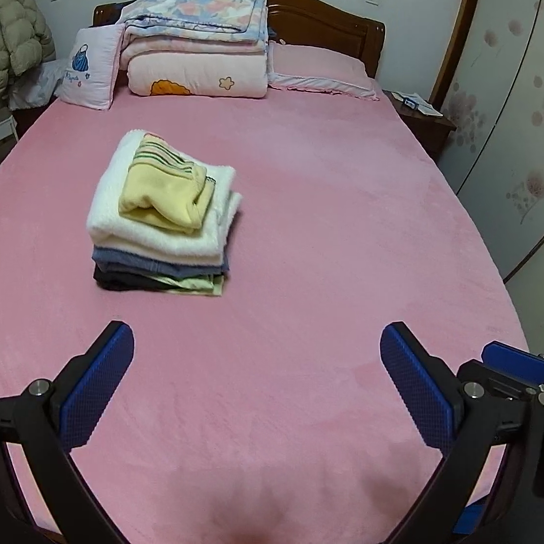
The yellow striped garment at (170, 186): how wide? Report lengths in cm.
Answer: 17.0 centimeters.
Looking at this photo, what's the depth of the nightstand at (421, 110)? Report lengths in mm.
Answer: 1568 millimeters.
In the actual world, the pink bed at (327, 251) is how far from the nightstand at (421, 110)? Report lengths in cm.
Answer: 149.2 centimeters.
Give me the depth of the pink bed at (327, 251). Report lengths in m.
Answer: 0.720 meters.
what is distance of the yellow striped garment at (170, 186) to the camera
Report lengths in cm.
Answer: 53.7 centimeters.
